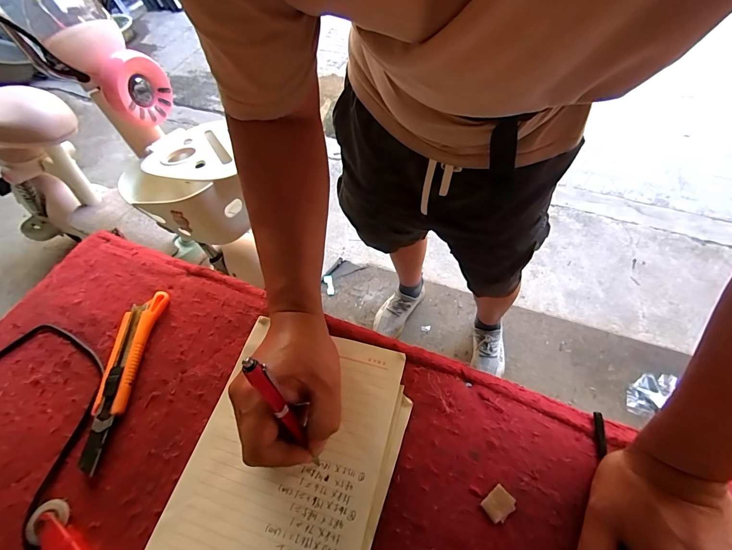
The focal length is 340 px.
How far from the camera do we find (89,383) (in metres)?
0.37

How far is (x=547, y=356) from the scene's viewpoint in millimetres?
1179

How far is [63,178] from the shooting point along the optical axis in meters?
1.21

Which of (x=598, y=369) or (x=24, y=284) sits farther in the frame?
(x=24, y=284)

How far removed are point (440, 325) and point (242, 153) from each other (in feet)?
3.42

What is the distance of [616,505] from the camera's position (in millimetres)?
265

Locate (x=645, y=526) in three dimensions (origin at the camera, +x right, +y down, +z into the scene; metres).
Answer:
(0.208, 0.186, 0.249)

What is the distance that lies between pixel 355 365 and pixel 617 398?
114.9cm

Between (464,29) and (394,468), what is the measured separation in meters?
0.36

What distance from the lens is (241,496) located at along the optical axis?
30.5 cm

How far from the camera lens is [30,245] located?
165.0cm

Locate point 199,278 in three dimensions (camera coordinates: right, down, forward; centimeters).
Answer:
(-21.6, 0.5, 43.5)

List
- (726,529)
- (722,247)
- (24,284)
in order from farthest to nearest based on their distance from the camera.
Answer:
(24,284) → (722,247) → (726,529)

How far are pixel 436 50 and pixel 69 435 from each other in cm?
50.4

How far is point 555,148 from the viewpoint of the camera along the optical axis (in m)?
0.52

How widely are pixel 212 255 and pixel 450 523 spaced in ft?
3.17

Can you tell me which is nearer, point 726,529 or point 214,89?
point 726,529

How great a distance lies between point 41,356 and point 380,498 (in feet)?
1.35

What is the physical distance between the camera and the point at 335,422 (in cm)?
28.7

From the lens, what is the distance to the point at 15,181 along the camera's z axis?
119.8cm

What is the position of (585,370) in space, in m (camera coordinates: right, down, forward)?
(0.751, 0.326, 1.145)

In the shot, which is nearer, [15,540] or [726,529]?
[726,529]

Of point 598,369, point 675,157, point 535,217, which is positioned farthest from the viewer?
point 675,157
